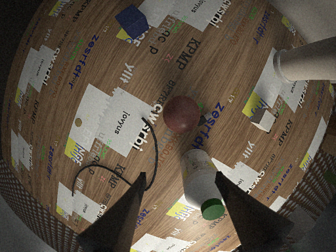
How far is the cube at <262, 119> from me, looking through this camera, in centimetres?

roughly 23.8 centimetres

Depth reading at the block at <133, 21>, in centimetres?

roughly 19.2 centimetres

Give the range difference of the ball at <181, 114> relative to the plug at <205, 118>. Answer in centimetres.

roughly -5.4 centimetres

